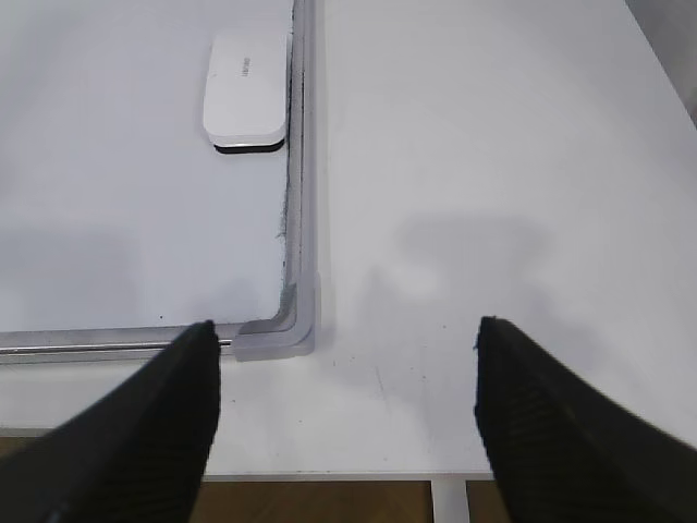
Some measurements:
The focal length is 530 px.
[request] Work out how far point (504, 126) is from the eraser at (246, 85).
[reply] 21.0cm
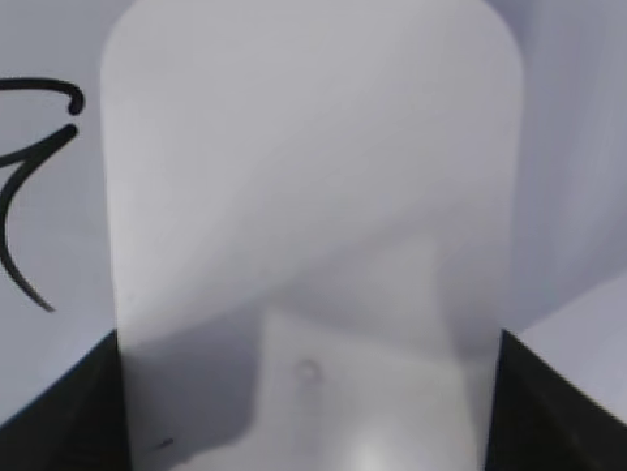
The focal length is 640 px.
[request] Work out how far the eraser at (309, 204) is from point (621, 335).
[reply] 8.0cm
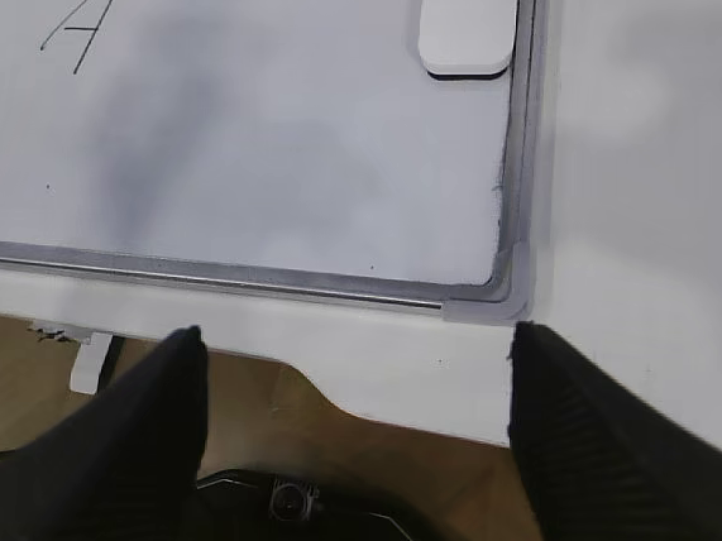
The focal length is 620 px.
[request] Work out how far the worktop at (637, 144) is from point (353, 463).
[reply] 77.3cm
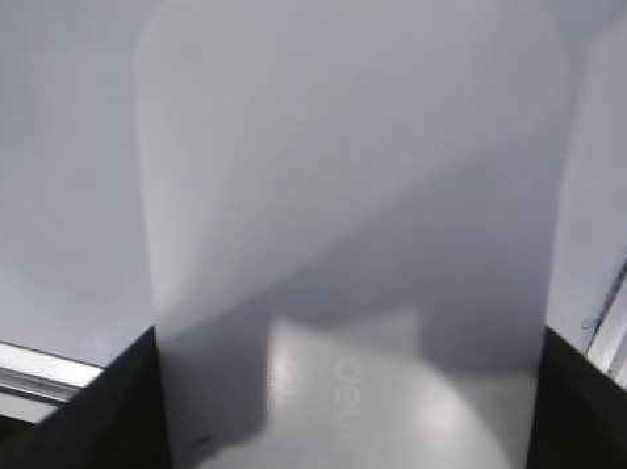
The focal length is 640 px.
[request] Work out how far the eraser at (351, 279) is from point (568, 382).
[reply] 3.5cm
